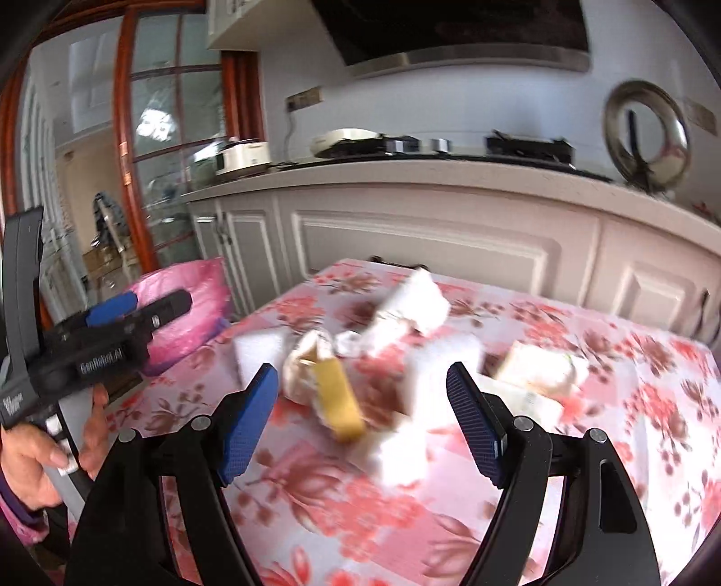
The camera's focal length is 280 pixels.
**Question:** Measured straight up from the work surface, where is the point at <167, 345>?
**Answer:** 0.024 meters

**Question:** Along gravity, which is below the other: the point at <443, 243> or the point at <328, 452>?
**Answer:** The point at <328, 452>

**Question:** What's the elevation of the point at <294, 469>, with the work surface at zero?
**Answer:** 0.000 meters

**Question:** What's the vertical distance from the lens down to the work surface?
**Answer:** 0.219 meters

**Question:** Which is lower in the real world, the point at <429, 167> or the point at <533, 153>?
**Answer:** The point at <429, 167>

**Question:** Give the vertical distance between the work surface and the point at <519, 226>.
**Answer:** 0.104 meters

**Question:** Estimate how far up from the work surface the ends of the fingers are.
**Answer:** 0.123 meters

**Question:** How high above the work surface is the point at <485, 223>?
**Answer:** 0.099 meters

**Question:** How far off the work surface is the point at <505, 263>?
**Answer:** 0.035 meters

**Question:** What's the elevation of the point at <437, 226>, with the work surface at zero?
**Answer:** 0.082 meters

